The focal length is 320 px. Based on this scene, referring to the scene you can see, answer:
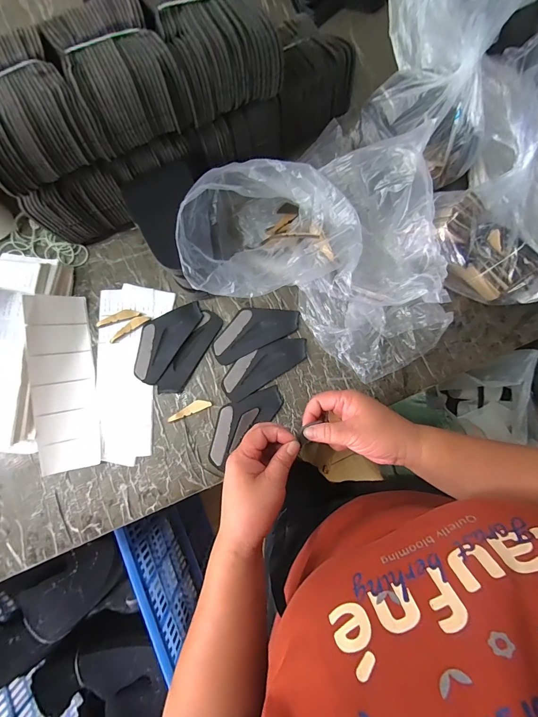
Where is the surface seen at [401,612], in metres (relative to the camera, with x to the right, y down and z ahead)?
(0.084, 0.162, 0.207)

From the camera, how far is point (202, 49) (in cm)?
35.8

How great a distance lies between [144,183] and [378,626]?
535mm

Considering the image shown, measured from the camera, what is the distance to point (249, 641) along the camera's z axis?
29.3cm

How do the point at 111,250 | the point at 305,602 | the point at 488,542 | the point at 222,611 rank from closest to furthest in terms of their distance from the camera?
the point at 488,542, the point at 305,602, the point at 222,611, the point at 111,250

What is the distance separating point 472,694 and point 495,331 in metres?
0.47

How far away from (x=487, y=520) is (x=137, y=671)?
86.3 centimetres

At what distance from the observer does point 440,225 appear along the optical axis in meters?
0.43

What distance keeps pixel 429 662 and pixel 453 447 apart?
18.9 centimetres

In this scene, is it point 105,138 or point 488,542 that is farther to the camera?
point 105,138

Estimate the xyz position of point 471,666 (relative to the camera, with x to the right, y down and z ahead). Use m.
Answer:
(0.107, 0.162, 0.171)

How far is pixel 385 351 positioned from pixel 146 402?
0.37m

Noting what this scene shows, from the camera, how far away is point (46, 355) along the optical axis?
46.1cm

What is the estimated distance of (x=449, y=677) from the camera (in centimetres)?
17.2

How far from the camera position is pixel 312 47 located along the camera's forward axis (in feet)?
1.45

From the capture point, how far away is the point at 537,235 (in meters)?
0.53

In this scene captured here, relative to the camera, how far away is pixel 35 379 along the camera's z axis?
45.5 centimetres

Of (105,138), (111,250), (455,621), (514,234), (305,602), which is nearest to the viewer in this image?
(455,621)

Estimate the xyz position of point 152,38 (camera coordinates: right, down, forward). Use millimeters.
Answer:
(-129, -352, 357)

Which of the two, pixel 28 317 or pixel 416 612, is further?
pixel 28 317

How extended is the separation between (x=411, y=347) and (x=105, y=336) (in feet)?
1.52

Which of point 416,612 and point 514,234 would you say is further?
point 514,234

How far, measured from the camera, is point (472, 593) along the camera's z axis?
19.8 cm
